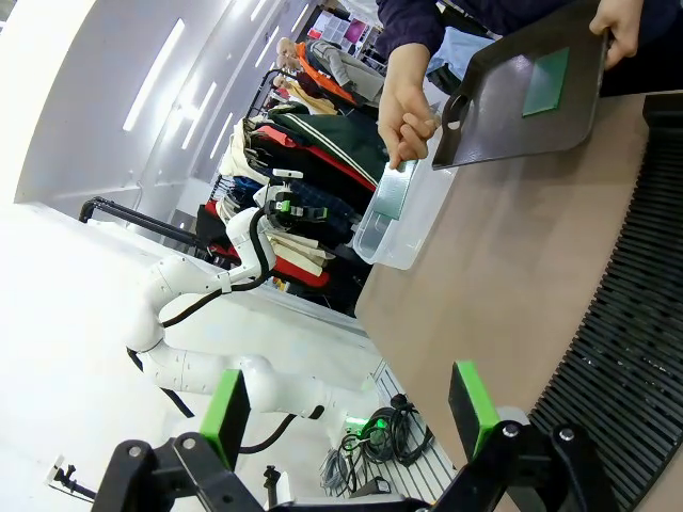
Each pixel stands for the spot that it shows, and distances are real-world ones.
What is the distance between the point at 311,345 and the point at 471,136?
157.6 centimetres

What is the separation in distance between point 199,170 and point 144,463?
22.554 feet

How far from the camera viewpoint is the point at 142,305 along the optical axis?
85.8 cm

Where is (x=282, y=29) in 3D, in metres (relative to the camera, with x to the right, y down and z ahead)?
(-1.172, -4.560, 6.409)

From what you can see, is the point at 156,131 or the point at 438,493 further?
the point at 156,131

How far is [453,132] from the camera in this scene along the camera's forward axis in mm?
751

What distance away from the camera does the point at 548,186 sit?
21.05 inches

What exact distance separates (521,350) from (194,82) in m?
4.711

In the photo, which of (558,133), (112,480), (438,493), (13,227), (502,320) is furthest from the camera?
(13,227)

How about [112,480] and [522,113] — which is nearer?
[112,480]

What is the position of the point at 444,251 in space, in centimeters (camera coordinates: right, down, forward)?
(20.8, -2.9, 77.0)

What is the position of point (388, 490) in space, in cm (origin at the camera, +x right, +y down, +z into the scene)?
(11.0, 53.8, 80.8)

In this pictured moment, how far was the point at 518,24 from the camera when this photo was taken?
1.838 ft

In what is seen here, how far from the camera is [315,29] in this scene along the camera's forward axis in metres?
7.448

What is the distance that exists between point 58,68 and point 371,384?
2.163 meters

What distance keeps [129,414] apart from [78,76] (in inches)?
80.32

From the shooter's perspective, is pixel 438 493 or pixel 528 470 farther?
pixel 438 493

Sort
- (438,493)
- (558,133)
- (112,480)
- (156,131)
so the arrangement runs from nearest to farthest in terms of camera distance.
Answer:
(112,480) → (558,133) → (438,493) → (156,131)

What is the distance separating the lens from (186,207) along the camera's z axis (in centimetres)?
596.3

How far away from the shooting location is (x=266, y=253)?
93.6 centimetres

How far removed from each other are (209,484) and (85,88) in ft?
8.627

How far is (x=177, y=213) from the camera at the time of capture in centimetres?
588.7

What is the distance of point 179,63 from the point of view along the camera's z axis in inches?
128.08
